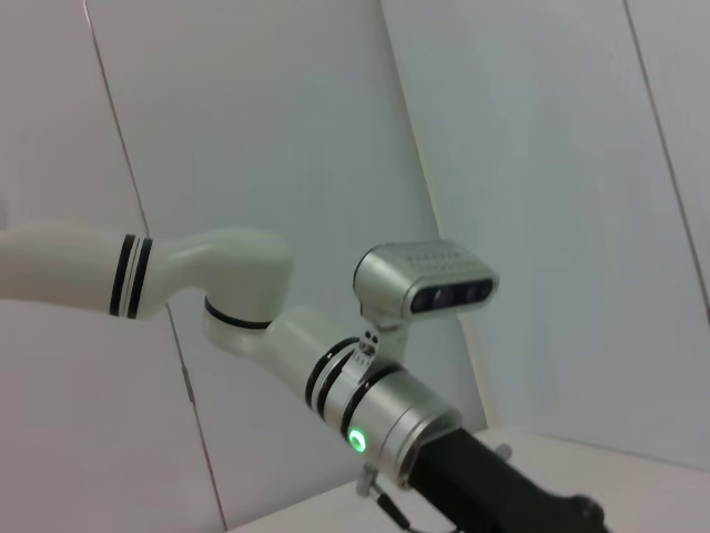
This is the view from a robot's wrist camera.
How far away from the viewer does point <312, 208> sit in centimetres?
91.8
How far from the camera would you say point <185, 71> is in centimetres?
85.6
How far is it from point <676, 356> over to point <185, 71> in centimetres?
67.1
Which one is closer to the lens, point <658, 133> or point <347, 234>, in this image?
point <658, 133>
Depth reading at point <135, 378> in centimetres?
81.9
